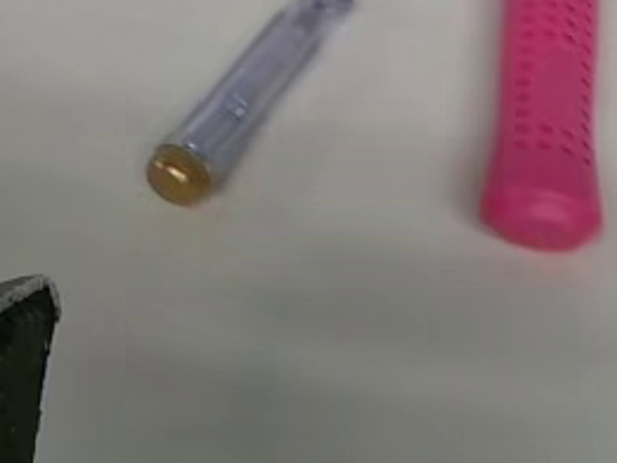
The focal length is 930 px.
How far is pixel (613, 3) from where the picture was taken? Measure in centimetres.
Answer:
Approximately 23.5 centimetres.
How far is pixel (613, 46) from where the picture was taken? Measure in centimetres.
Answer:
Approximately 22.6 centimetres.
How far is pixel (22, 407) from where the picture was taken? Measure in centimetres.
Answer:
Approximately 9.0 centimetres.
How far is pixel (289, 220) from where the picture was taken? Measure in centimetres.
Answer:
Approximately 19.4 centimetres.
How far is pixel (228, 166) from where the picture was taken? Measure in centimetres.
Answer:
Approximately 20.1 centimetres.
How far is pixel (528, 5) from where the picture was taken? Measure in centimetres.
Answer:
Approximately 21.4 centimetres.
